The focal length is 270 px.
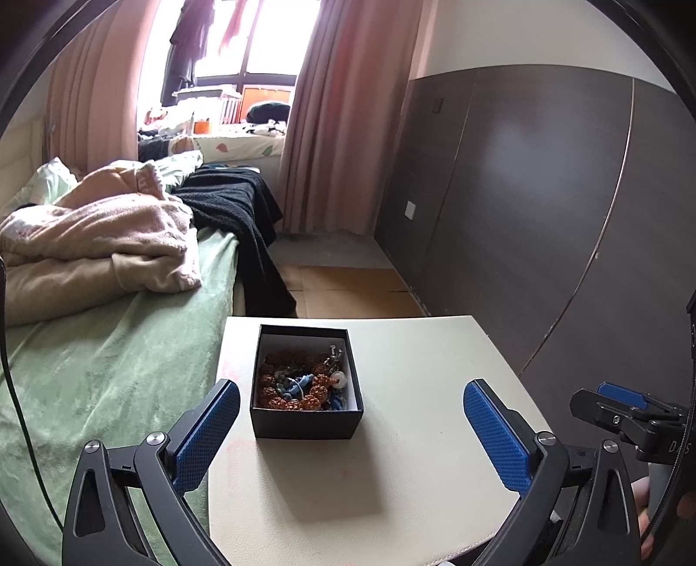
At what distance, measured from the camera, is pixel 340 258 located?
1.555 metres

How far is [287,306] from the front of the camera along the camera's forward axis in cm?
101.8

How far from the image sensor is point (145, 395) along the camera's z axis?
0.764ft

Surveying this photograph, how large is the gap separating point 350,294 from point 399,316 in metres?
0.257

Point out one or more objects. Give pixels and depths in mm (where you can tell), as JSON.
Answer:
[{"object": "beige blanket", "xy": [100, 244]}, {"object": "dark panelled wall", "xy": [544, 196], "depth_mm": 597}, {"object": "green cover", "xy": [109, 370]}, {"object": "black cloth", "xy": [235, 209], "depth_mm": 673}, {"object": "white table", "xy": [435, 436], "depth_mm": 276}, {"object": "black open box", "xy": [307, 418], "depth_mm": 223}]

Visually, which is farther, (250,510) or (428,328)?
(428,328)

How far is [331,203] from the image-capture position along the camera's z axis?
1.595 metres

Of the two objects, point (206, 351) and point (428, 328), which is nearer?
point (206, 351)

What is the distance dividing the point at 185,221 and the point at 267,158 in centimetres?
117.5

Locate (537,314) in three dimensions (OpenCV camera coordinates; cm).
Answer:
(55.1, 3.4, 65.0)

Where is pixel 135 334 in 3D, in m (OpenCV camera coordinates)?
(-0.317, 0.046, 0.300)

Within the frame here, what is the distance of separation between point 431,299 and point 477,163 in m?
0.649

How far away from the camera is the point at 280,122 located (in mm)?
1372

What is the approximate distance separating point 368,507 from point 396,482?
4.1cm

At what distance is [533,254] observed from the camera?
661mm

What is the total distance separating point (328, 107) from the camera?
1217mm

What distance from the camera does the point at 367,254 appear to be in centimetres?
167.8

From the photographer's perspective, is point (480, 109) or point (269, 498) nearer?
point (269, 498)
